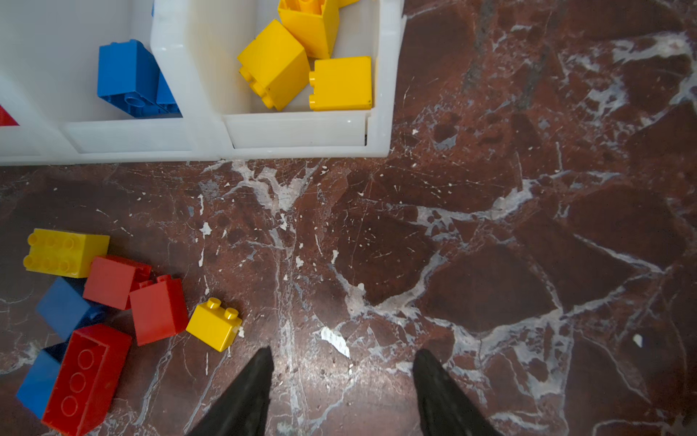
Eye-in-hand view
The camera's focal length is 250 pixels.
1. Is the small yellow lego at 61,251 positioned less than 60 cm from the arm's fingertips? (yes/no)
yes
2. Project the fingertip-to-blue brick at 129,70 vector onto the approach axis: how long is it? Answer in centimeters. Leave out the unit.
15.1
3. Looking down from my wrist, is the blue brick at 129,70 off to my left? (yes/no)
yes
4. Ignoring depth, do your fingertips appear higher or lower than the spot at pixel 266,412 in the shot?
higher
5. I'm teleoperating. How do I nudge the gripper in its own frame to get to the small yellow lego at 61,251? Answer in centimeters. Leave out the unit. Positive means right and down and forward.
(-21.7, 2.1, 10.3)
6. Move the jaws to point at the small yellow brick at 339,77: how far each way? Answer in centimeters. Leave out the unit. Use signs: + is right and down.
(0.2, -9.2)
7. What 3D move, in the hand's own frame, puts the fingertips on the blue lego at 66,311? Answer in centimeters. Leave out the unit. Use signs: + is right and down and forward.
(-21.3, 5.9, 8.2)
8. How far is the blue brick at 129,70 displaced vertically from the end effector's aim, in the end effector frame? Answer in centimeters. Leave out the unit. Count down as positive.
-9.8
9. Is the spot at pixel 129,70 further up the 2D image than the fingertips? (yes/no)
yes
